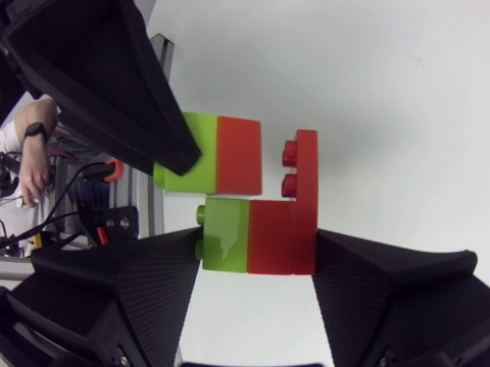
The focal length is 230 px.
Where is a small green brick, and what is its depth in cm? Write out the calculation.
Position in the image: (222, 251)
Edge pixels: (203, 234), (247, 236)
Size in pixels = √((247 − 203)² + (236 − 234)²) = 44 px
Real size ≈ 2.2 cm
Depth = focal length × real size ÷ size in pixels = 230 × 2.2 ÷ 44 = 11.5 cm
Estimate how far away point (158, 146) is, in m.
0.072
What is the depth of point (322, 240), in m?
0.101
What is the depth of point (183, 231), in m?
0.106
